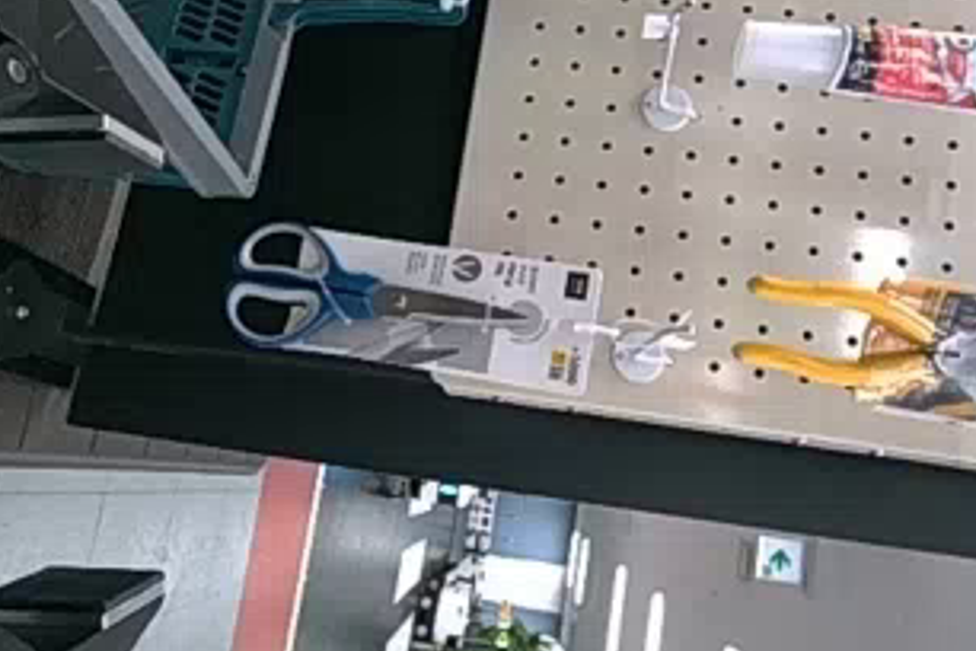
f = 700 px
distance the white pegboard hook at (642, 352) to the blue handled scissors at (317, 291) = 20.9 centimetres.
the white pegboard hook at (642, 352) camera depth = 45.0 centimetres.
